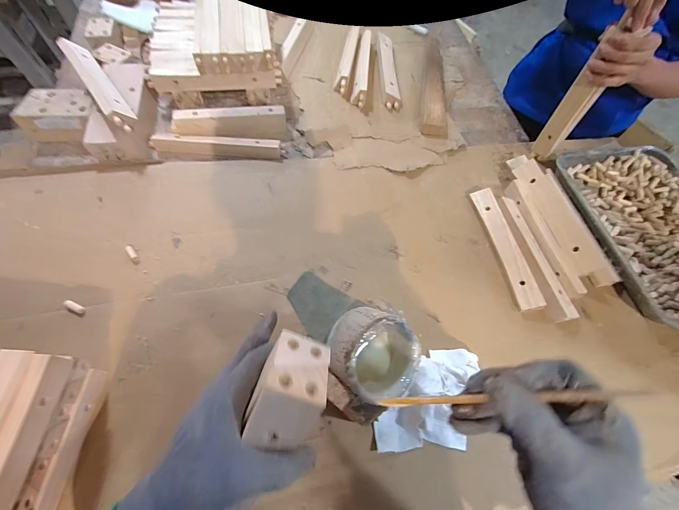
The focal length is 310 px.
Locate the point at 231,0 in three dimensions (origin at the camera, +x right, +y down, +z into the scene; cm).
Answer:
(-23.8, -56.4, 68.4)

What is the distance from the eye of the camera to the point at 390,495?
1.302ft

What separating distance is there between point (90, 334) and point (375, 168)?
569 millimetres

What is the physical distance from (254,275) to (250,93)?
0.43 m

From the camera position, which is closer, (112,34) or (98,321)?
(98,321)

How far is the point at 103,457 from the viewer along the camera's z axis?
1.297ft

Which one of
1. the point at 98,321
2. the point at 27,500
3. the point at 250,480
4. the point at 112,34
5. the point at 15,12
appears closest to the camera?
the point at 250,480

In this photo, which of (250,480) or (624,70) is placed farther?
(624,70)

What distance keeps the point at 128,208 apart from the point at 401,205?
507 millimetres

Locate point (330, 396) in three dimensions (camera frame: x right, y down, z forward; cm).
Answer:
(-0.9, 14.4, 31.5)

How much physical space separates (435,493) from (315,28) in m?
1.04

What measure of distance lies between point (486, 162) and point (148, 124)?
0.73 metres

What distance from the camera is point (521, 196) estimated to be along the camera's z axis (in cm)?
61.6

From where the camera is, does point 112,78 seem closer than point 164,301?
No

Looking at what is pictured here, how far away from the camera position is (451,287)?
552mm

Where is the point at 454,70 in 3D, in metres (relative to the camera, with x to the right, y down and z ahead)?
(0.315, -0.502, 0.839)

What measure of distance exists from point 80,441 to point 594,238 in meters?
0.88

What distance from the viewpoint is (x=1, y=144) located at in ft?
4.48

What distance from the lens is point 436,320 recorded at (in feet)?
1.70

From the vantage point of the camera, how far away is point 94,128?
22.37 inches

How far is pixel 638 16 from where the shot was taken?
44.9cm

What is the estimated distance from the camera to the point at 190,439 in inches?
8.26

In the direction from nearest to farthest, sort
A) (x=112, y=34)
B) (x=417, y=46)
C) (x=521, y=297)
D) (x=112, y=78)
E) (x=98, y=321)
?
1. (x=98, y=321)
2. (x=521, y=297)
3. (x=112, y=78)
4. (x=112, y=34)
5. (x=417, y=46)
